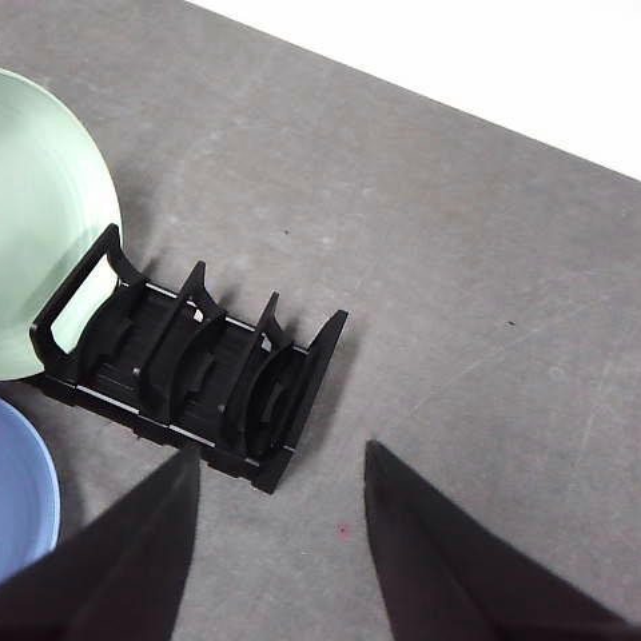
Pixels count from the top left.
> To centre the black dish rack at (x=195, y=367) by trimming the frame, which side should I trim, right or left?
right
> Assuming grippers parked at each side edge of the image and the closer one picks things up, will the left gripper pick up the black dish rack at (x=195, y=367)?
yes
